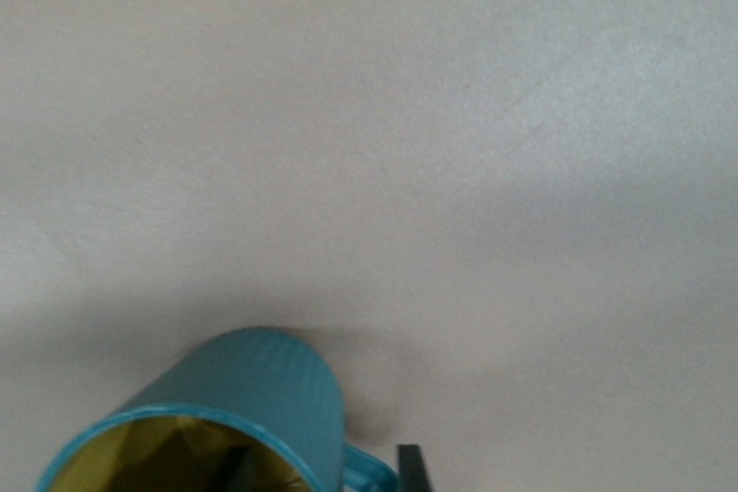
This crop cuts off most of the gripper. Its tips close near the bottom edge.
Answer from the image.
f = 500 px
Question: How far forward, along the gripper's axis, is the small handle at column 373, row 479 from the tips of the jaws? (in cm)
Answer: About 1.2 centimeters

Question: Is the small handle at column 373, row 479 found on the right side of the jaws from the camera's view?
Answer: Yep

